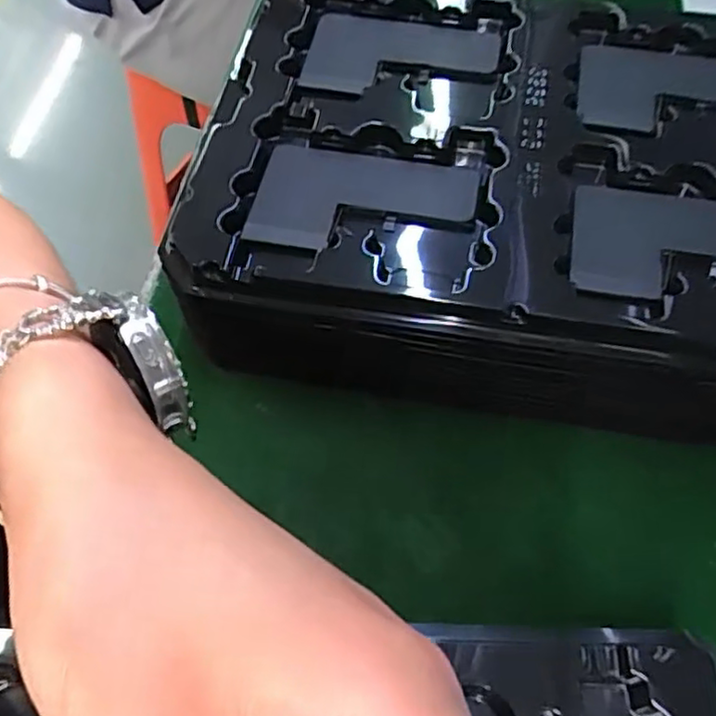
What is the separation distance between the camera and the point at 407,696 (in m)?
0.11

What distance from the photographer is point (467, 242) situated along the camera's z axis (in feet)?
0.97

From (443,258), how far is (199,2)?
62.1cm

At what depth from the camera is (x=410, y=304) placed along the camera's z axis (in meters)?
0.27

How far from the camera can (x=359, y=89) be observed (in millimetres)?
334

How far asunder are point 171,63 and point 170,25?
39mm

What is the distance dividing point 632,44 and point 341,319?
0.22m

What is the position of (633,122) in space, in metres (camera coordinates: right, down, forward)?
(0.129, -0.110, 0.320)

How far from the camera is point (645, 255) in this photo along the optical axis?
11.07 inches

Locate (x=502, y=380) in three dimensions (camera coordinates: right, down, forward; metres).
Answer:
(0.063, 0.010, 0.297)

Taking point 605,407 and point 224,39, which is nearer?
point 605,407

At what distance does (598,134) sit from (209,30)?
1.887 feet

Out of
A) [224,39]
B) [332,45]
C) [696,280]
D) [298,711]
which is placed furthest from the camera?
[224,39]

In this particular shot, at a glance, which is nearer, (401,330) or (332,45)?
(401,330)

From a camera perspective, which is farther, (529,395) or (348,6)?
(348,6)

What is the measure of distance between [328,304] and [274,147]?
9.4 centimetres

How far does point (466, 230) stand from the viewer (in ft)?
0.97

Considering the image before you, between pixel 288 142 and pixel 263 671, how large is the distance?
10.23 inches

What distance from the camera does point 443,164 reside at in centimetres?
31.1

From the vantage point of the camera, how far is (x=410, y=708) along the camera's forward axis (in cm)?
11.0

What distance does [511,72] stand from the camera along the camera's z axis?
1.102ft

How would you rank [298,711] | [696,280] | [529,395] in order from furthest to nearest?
[529,395] > [696,280] > [298,711]

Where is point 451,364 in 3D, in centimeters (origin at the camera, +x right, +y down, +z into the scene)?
(4.0, 0.3, 29.2)
